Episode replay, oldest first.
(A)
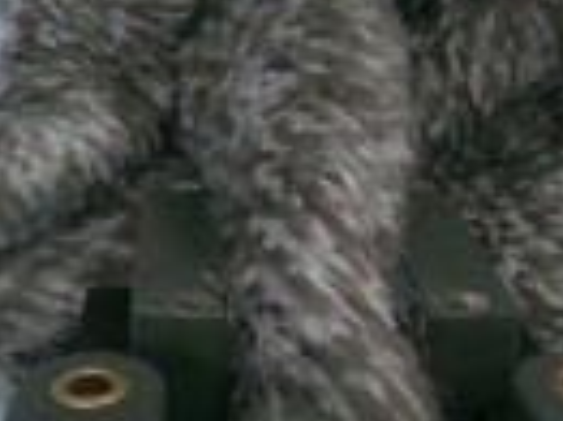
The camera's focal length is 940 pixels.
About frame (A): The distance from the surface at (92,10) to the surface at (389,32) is 3.3 cm.
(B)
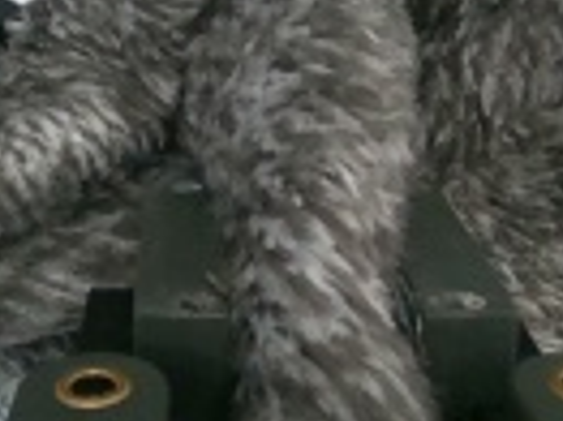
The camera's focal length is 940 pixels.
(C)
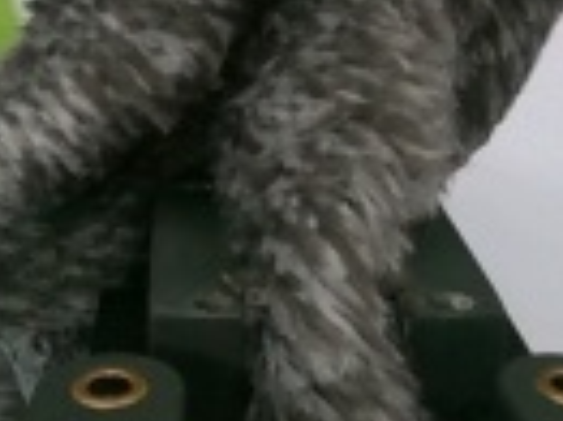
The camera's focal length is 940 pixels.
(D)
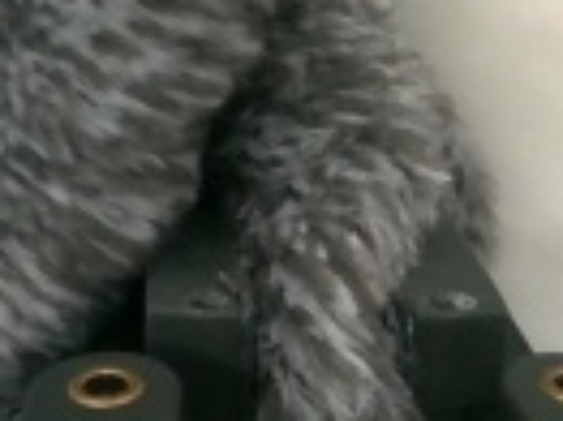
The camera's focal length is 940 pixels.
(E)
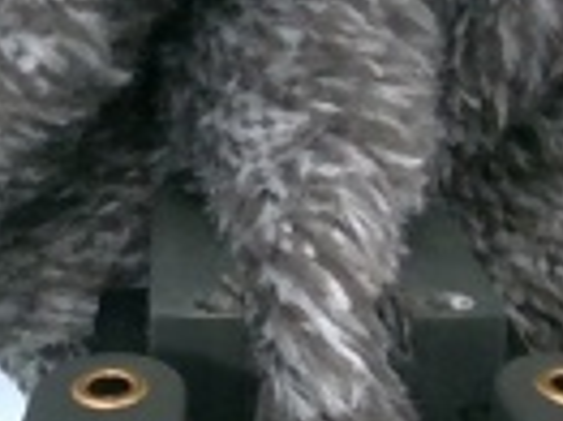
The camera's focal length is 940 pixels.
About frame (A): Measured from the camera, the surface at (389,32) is 9.8 cm away.
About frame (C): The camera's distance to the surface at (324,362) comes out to 7.6 cm.
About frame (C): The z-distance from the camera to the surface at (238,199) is 8.9 cm.
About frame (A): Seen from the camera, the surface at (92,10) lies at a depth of 10.3 cm.
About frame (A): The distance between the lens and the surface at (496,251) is 11.6 cm.
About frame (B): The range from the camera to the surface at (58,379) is 7.2 cm.
